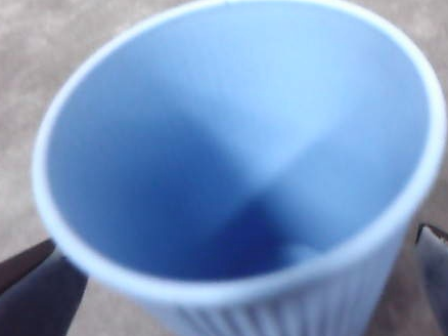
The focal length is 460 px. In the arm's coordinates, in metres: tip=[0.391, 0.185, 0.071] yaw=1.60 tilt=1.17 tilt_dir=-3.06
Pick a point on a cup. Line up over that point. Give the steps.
Cup: at (240, 177)
Going straight down, the gripper lands at: (271, 319)
Error right in the picture ≈ -0.007 m
Error up in the picture ≈ 0.027 m
Picture right, in the arm's axes = (cos(yaw), sin(yaw)) = (cos(1.60), sin(1.60)) = (-0.029, 1.000)
Picture up, in the arm's axes = (-sin(yaw), cos(yaw)) = (-1.000, -0.029)
Move = error right · picture right + error up · picture up = -0.007 · (-0.029, 1.000) + 0.027 · (-1.000, -0.029) = (-0.027, -0.008) m
Goal = tip + move = (0.391, 0.185) + (-0.027, -0.008) = (0.364, 0.177) m
Distance to move = √((-0.027)² + (-0.008)²) = 0.028 m
Lined up before moving (within 0.02 m)? 0.028 ≥ 0.02, so no
